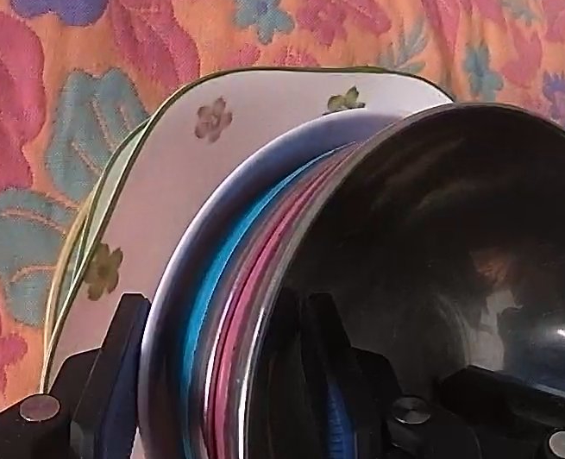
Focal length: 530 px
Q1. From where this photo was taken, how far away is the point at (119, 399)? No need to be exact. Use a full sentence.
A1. From the viewpoint of this photo, the point at (119, 399) is 4 inches away.

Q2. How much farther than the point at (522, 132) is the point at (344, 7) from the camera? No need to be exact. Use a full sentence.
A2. The depth offset of the point at (344, 7) relative to the point at (522, 132) is 4 inches.

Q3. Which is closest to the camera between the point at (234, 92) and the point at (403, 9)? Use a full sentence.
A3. In this photo, of the point at (234, 92) and the point at (403, 9), the one closer to the camera is the point at (234, 92).

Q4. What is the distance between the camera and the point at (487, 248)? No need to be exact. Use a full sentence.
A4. In camera coordinates, the point at (487, 248) has a depth of 5 inches.

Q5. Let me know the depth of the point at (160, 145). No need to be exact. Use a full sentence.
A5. Seen from the camera, the point at (160, 145) lies at a depth of 6 inches.

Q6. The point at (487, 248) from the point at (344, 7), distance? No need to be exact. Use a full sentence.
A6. Taking depth into account, the point at (487, 248) and the point at (344, 7) are 6 inches apart.

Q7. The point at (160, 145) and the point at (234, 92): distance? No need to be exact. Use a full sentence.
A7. The distance from the point at (160, 145) to the point at (234, 92) is 1 inch.

